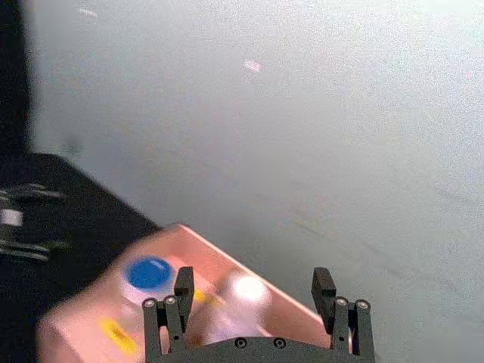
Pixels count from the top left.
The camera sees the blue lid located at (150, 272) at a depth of 308 mm.
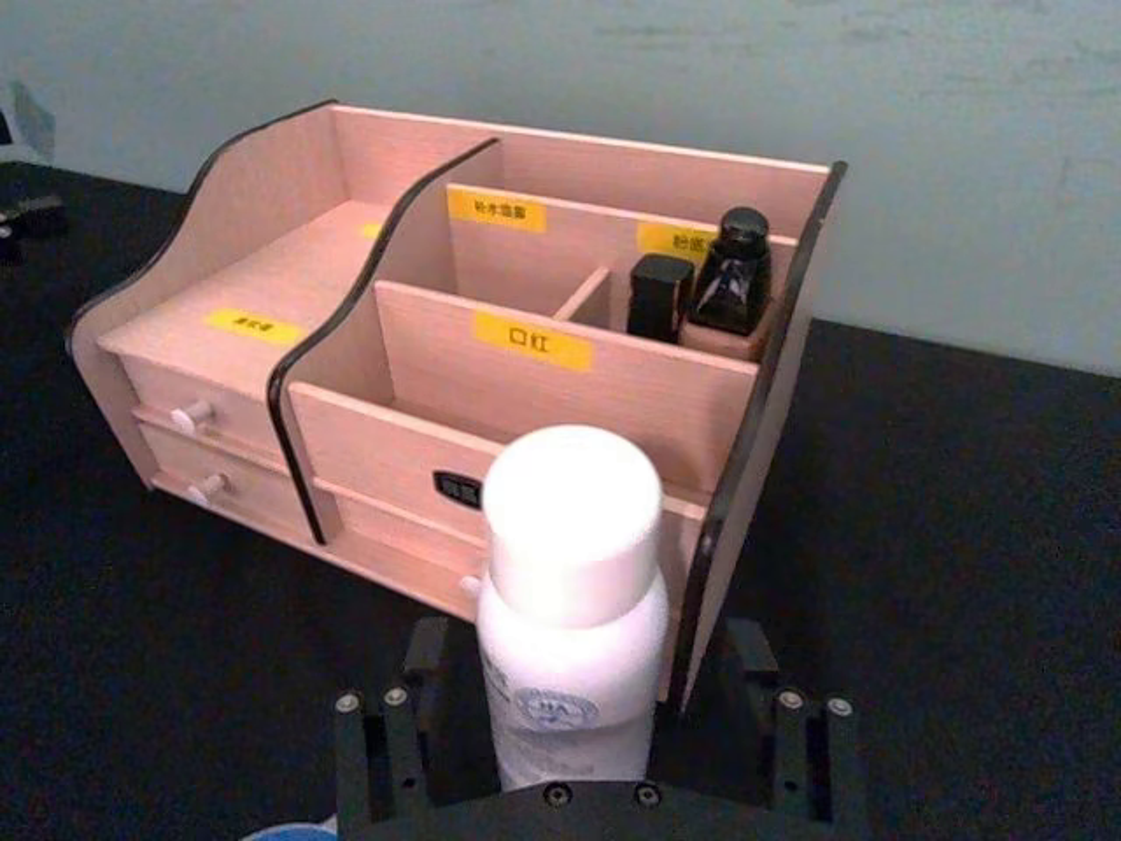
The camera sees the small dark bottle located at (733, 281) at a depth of 238 mm.
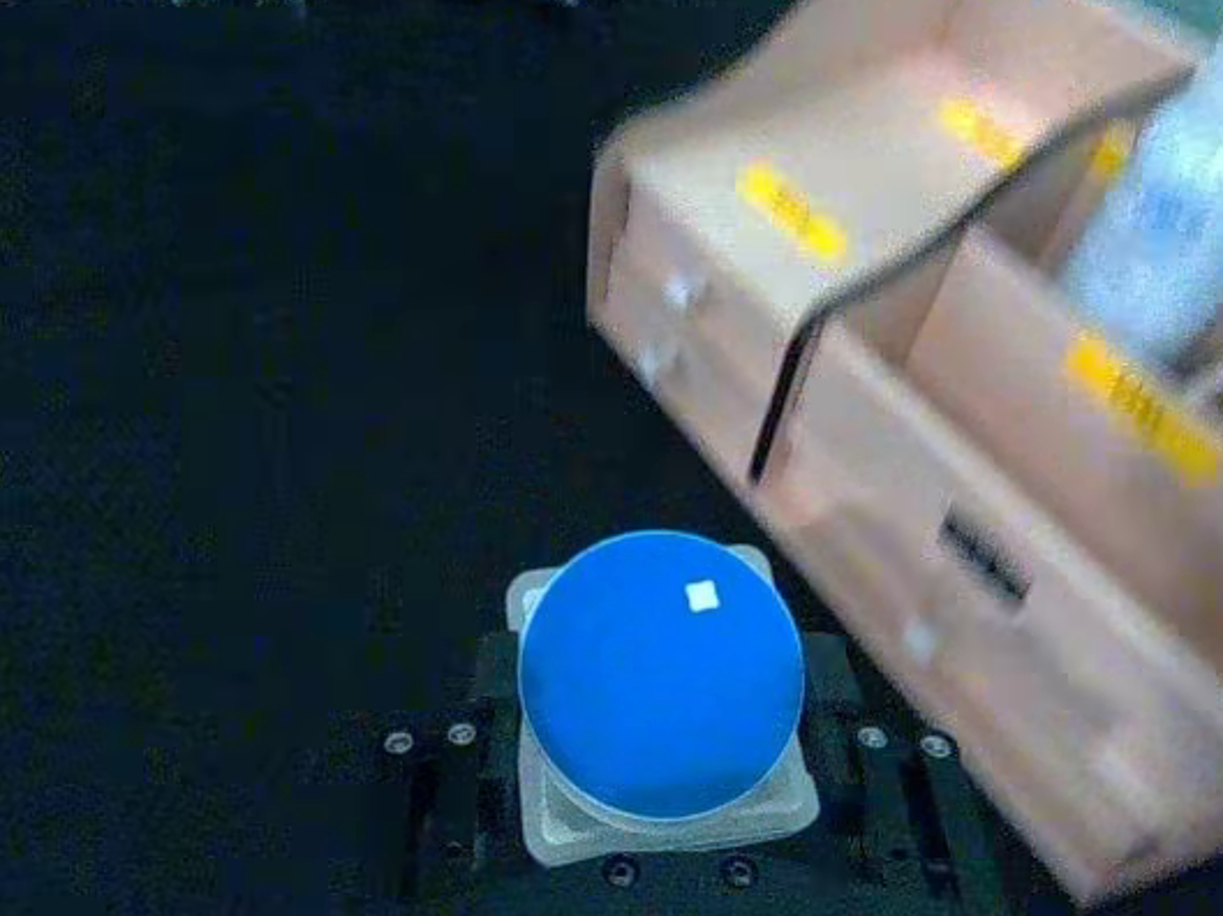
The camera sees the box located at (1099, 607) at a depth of 225 mm.
